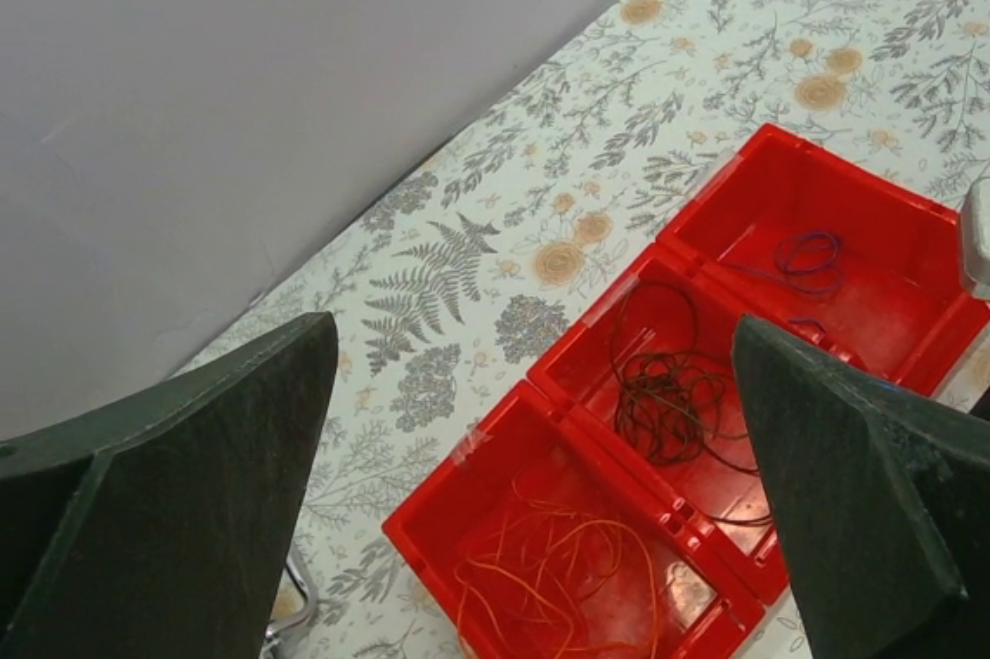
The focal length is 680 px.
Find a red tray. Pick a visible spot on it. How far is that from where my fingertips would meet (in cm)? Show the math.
Where the fingertips would meet: pixel (534, 331), depth ~ 14.9 cm
Red tray: pixel (904, 316), depth ~ 45.0 cm
Ahead = object depth - fingertip depth = 45.0 - 14.9 = 30.1 cm
Right of the fingertips ~ 24.3 cm
Down from the fingertips ~ 2.7 cm
Total distance = sqrt(ahead**2 + right**2 + down**2) = sqrt(30.1**2 + 24.3**2 + 2.7**2) = 38.8 cm
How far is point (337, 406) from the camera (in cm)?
53.0
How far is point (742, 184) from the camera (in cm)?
47.1
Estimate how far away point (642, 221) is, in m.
0.545
